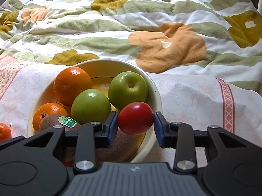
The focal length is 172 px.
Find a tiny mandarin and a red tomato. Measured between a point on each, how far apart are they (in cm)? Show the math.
Tiny mandarin: pixel (2, 132), depth: about 22.5 cm
Red tomato: pixel (135, 117), depth: about 13.0 cm
Gap in the image plane: about 24.6 cm
Depth gap = 22.5 - 13.0 = 9.5 cm
Straight-line distance = sqrt(gap in the image plane^2 + depth gap^2) = sqrt(24.6^2 + 9.5^2) = 26.4 cm
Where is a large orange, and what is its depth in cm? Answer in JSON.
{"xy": [72, 82], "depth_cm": 23.5}
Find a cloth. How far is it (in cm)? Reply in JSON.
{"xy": [189, 99], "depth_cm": 24.7}
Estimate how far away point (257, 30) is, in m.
0.53
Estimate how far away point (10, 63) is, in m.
0.43
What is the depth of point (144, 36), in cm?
63.1
